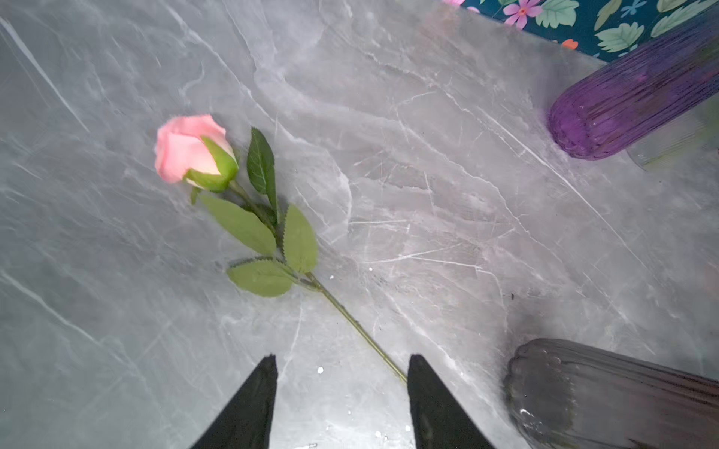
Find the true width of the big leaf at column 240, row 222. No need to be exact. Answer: The big leaf at column 240, row 222: about 2 cm.
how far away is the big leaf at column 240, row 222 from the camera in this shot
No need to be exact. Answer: Approximately 21 cm.
